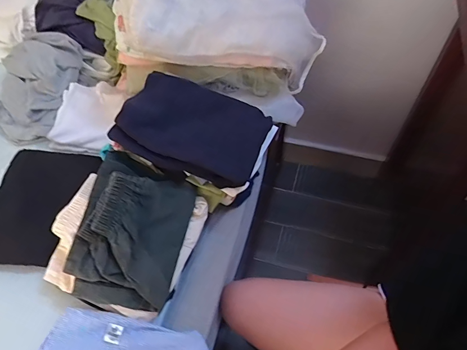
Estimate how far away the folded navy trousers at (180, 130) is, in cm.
56.6
